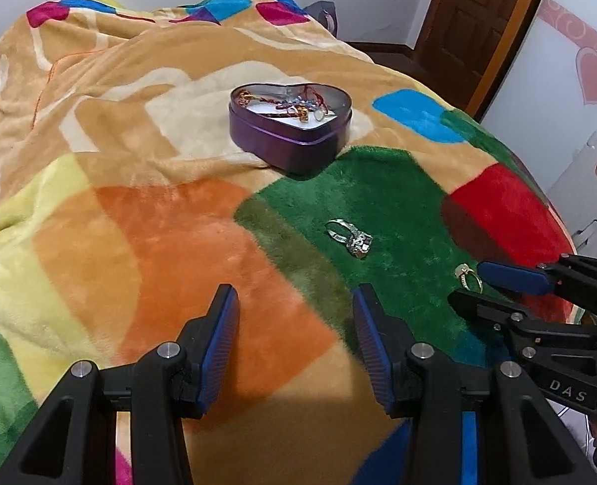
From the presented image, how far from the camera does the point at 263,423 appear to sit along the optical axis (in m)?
0.10

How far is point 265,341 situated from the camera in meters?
0.12

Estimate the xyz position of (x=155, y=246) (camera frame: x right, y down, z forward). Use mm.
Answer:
(-66, 3, 131)

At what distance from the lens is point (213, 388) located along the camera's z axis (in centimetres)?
7.8

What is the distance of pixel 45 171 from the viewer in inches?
5.81

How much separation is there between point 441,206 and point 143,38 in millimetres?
370

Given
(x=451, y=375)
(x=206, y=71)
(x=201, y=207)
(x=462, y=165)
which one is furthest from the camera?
(x=206, y=71)

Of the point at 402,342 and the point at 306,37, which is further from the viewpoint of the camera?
the point at 306,37

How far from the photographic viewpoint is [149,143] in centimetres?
21.4

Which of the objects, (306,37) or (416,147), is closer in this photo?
(416,147)

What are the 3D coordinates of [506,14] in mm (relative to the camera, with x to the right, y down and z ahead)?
(1199, -1254, 1061)

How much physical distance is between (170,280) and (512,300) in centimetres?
21.3

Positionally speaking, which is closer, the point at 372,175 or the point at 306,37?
the point at 372,175

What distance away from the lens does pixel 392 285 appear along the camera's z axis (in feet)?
0.55

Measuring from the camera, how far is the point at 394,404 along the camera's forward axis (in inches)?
2.66

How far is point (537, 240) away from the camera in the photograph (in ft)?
0.68

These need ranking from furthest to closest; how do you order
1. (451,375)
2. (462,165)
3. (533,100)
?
(533,100) → (462,165) → (451,375)

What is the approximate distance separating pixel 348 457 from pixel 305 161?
0.18 meters

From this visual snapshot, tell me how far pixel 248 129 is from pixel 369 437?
0.668 feet

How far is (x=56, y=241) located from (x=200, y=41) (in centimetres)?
29.0

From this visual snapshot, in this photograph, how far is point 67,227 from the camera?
120mm

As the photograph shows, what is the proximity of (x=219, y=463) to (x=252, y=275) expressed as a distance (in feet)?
0.29

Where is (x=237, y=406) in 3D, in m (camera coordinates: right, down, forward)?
(-0.024, 0.065, 0.106)
